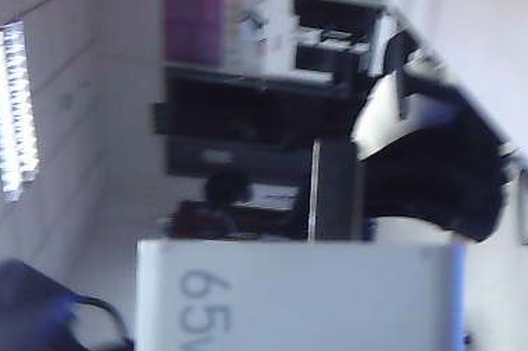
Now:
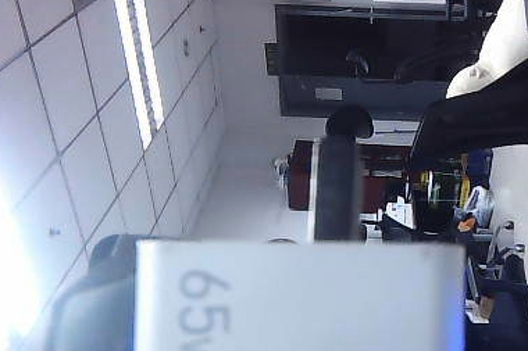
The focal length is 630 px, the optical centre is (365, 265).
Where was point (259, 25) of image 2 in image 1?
[146, 85]
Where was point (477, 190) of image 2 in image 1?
hidden
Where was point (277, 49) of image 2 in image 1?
[164, 110]
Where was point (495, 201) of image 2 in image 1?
hidden
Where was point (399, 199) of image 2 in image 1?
hidden
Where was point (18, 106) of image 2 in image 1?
out of view
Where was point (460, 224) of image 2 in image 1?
hidden
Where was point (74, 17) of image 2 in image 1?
out of view
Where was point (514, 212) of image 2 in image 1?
hidden
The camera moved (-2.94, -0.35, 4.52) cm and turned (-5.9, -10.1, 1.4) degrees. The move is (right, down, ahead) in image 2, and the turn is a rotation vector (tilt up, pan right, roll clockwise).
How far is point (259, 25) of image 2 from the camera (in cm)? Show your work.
Match in image 1: (146, 85)
Lens distortion: small
With the camera's turn undone = (146, 85) rotated by (5.9, 10.1, -1.4) degrees = (254, 26)
Disparity in x = 254 - 259 = -5 px, too small to triangulate
Depth by eye ~ 506.6 cm
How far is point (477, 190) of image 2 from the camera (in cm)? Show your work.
Match in image 1: hidden, so can't triangulate
Depth by eye ~ 398.6 cm
